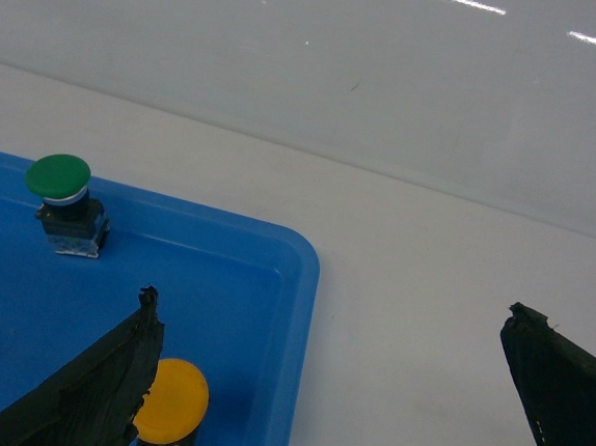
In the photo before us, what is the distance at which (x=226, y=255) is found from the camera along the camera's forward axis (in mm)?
333

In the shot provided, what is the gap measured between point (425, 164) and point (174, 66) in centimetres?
28.9

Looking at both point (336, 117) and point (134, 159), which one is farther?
point (336, 117)

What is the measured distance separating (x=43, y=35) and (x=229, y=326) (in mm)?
391

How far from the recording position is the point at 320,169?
1.409 feet

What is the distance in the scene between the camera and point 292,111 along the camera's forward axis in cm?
44.6

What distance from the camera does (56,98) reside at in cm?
43.0

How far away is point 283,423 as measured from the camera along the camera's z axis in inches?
9.28

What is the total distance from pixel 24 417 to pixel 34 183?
232 mm

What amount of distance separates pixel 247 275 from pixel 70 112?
0.263 m

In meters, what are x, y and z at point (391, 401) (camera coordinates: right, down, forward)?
(0.065, 0.124, 0.286)

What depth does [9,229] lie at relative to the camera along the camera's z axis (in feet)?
1.029

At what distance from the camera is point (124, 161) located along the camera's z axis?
1.270 ft

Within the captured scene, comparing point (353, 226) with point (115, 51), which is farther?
point (115, 51)

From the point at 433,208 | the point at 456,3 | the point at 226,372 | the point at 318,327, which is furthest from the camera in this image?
the point at 433,208

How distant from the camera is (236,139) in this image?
43.7 centimetres

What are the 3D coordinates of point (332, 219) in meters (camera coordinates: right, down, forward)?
(0.032, -0.003, 0.387)

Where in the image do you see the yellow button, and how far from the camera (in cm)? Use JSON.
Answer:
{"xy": [170, 399], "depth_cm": 19.1}
